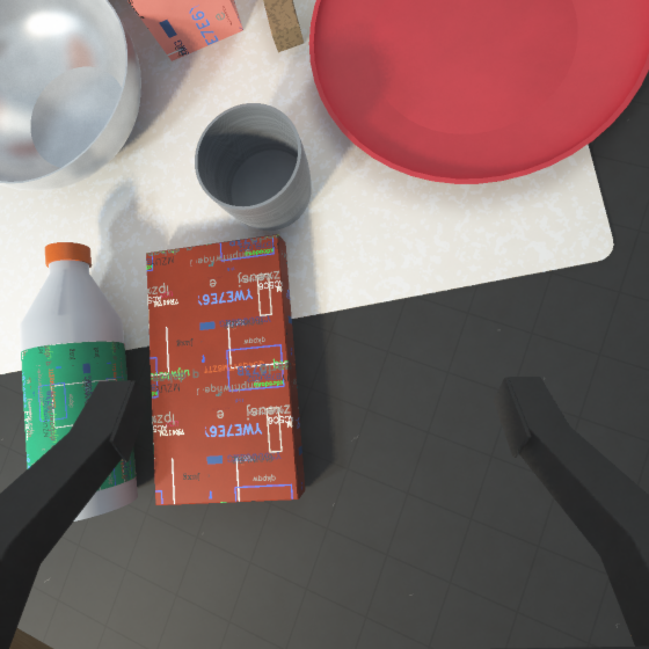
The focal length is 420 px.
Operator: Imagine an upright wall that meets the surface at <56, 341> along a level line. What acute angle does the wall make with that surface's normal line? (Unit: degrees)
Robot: 21°.
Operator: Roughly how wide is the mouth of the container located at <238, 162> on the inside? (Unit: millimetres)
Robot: 69 millimeters.
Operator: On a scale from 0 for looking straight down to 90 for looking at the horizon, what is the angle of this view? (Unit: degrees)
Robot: 11°.
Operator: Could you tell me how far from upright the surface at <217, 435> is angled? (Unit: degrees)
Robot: 90°.
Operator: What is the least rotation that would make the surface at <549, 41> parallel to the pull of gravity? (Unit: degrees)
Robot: 90°.
